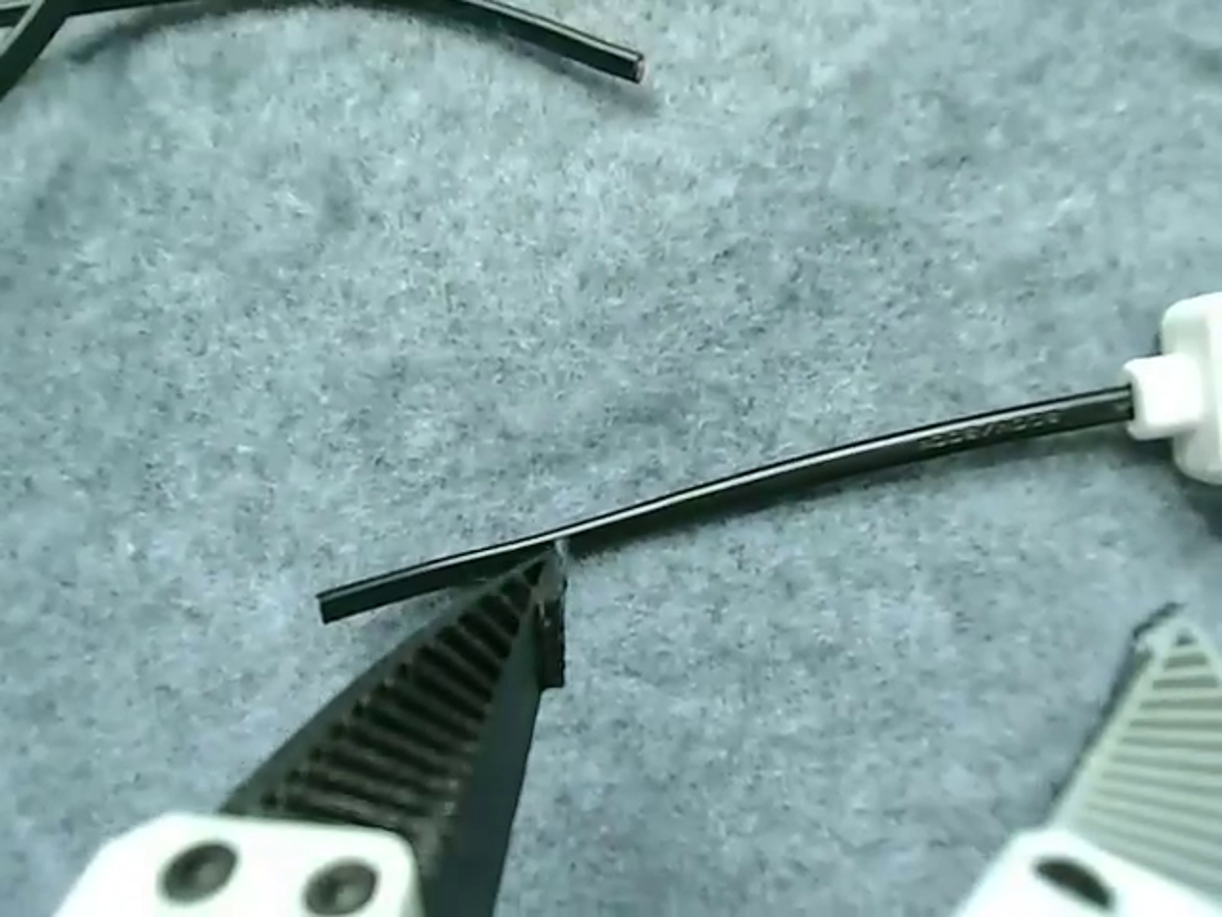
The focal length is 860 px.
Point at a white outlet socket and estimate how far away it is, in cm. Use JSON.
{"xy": [1200, 383], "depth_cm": 12.0}
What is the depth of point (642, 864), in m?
0.15
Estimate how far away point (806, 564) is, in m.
0.14
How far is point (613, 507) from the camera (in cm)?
14.4
